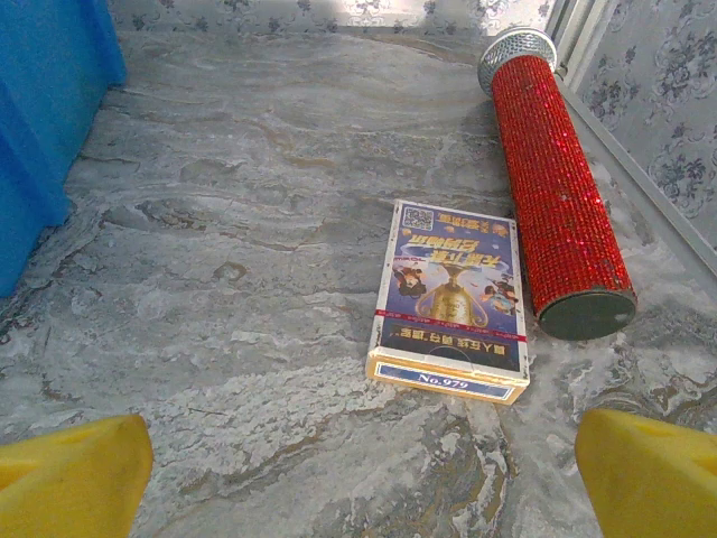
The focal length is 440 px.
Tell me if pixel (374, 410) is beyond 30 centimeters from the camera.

No.

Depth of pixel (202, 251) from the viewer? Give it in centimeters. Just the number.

21.0

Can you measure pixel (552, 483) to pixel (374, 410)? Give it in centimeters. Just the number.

6.8

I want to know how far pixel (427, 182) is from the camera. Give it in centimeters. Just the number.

25.7

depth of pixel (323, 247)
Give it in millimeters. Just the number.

218

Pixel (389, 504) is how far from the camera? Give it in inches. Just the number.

5.7

